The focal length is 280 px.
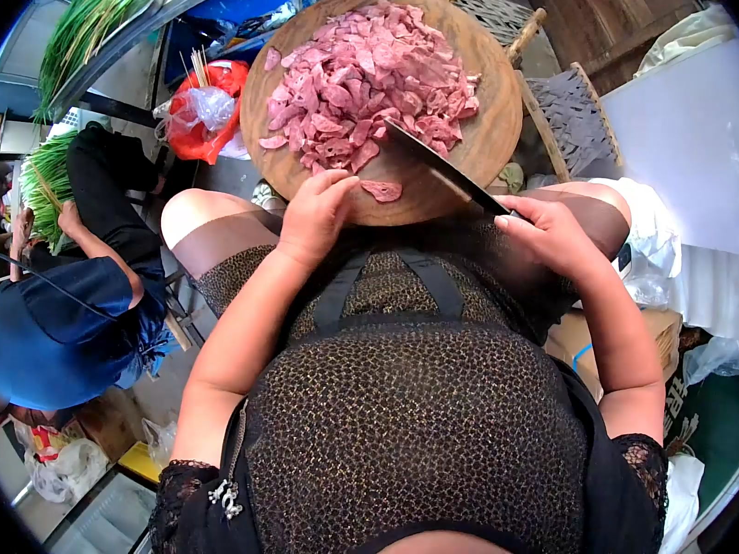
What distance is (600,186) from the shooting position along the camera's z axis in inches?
13.09

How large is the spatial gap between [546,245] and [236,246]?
397 mm

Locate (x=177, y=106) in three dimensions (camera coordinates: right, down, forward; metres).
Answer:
(-0.495, -0.430, 0.503)

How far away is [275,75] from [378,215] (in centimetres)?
31.1

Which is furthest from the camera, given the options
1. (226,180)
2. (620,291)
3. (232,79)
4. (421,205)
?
(226,180)

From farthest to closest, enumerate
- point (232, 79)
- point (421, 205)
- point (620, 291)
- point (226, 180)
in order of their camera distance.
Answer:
1. point (226, 180)
2. point (232, 79)
3. point (421, 205)
4. point (620, 291)

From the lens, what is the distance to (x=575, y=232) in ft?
0.779

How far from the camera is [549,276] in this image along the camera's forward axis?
1.174 ft

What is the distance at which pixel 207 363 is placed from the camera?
283 mm

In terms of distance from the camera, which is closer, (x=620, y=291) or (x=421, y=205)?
(x=620, y=291)

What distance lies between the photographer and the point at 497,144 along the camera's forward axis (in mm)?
372

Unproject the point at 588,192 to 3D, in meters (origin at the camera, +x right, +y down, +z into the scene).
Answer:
(0.342, -0.130, 0.333)

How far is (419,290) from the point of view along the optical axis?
31.3cm

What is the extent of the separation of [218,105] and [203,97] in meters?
0.051

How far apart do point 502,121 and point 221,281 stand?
0.487m

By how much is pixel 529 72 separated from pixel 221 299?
1.055 m

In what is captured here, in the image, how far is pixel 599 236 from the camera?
0.994 feet

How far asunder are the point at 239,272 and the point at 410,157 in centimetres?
29.7

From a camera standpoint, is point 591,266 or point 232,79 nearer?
point 591,266

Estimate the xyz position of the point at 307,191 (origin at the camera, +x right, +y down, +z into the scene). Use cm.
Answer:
(-7.8, -10.6, 33.8)

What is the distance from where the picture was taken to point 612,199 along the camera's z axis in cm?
29.9

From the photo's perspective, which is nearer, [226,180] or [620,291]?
[620,291]

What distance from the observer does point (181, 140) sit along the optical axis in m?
0.511
